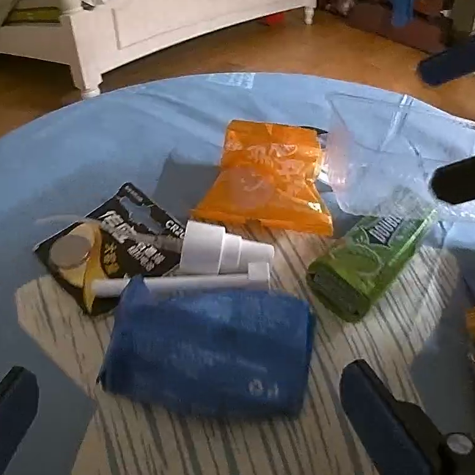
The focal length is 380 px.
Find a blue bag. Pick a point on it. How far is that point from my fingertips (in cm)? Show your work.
Where the fingertips would meet: at (188, 361), depth: about 13.1 cm
Blue bag: at (207, 354), depth: about 11.6 cm
Forward = object depth - fingertip depth = 11.6 - 13.1 = -1.5 cm
Right of the fingertips: about 0.6 cm
Down from the fingertips: about -0.6 cm
Total distance = sqrt(forward^2 + right^2 + down^2) = sqrt((-1.5)^2 + 0.6^2 + (-0.6)^2) = 1.7 cm
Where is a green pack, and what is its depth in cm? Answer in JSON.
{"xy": [372, 256], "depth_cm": 14.0}
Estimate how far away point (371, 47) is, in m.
1.893
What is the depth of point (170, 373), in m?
0.115
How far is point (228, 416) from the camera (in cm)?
12.4
